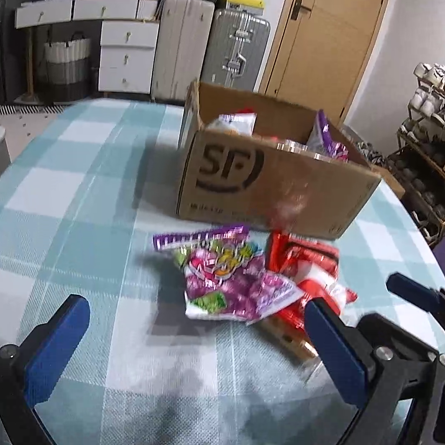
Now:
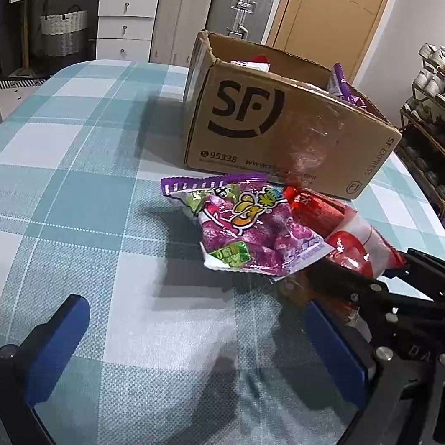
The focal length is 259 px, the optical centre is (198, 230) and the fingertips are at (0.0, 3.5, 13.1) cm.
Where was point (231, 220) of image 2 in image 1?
[212, 272]
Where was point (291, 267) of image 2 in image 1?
[263, 312]
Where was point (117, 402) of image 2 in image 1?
[116, 420]
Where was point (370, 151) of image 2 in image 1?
[350, 196]
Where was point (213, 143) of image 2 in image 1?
[201, 197]
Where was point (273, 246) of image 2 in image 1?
[247, 295]
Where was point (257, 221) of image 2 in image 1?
[235, 273]
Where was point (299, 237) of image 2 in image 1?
[271, 286]
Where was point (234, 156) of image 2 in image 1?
[221, 208]
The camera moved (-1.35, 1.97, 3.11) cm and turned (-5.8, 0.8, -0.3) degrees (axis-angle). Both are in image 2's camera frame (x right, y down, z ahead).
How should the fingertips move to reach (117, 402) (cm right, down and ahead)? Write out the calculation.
Match in image 1: (116, 420)
Lens distortion: too large to triangulate
Depth by eye ≈ 11.9 cm
Right of the camera ≈ -4.7 cm
Down from the camera ≈ 10.0 cm
From the fingertips = (right, down, depth) − fingertips = (-4.7, 10.0, 11.9) − (0.0, 3.5, 13.1) = (-4.7, 6.5, -1.2) cm
Is that point where the fingertips would close? no
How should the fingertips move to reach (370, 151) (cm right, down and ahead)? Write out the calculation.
Match in image 1: (350, 196)
Lens distortion: too large to triangulate
Depth by eye ≈ 21.3 cm
Right of the camera ≈ 17.6 cm
Down from the camera ≈ -8.0 cm
From the fingertips = (right, down, depth) − fingertips = (17.6, -8.0, 21.3) − (0.0, 3.5, 13.1) = (17.6, -11.5, 8.2) cm
Is that point where the fingertips would close? no
